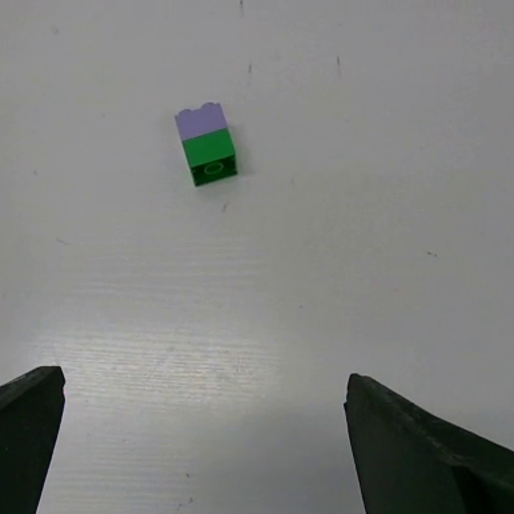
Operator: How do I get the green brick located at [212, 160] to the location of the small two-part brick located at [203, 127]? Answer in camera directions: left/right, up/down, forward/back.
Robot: 0.6 cm to the left / 2.3 cm up / 0.4 cm forward.
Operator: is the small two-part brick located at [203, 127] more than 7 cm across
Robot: No.
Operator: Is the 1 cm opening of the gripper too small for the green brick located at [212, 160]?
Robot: Yes.
